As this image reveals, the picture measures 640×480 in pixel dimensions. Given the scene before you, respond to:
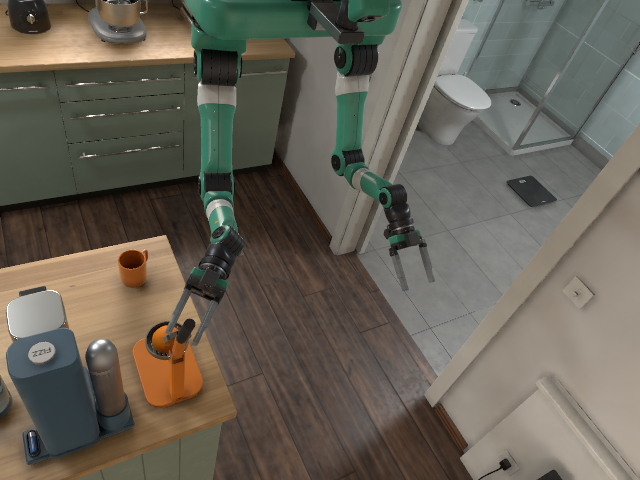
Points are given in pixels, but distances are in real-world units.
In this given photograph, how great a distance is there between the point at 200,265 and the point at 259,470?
135.9 cm

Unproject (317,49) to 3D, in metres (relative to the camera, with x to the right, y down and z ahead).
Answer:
(-0.014, -1.032, 2.698)

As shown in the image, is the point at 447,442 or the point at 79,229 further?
the point at 79,229

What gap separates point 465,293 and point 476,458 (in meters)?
1.053

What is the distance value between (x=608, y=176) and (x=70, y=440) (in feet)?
5.105

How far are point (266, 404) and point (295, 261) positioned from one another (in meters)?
0.886

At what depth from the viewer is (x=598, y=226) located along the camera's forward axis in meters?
1.506

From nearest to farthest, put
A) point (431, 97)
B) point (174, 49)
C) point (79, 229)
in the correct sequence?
point (174, 49)
point (79, 229)
point (431, 97)

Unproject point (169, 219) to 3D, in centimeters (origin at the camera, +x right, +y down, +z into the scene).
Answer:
(-88.0, -12.0, 291.2)

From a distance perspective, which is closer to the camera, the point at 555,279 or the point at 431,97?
the point at 555,279

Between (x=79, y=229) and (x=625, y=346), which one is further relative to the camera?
(x=79, y=229)

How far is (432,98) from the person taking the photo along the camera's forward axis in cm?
389.9

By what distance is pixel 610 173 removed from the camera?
1.423 m

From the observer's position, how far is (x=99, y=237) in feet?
8.918

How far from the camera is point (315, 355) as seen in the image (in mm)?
2503

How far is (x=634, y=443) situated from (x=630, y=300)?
469 mm

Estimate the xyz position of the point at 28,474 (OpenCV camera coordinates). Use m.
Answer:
(-0.651, 0.524, 1.113)

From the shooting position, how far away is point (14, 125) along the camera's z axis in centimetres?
232.0

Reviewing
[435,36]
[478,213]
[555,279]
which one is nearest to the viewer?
[555,279]

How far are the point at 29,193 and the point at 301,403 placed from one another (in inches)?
70.12

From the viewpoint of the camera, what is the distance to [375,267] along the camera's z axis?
9.826 feet

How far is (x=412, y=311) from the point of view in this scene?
9.268 feet

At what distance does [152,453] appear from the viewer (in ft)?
4.346
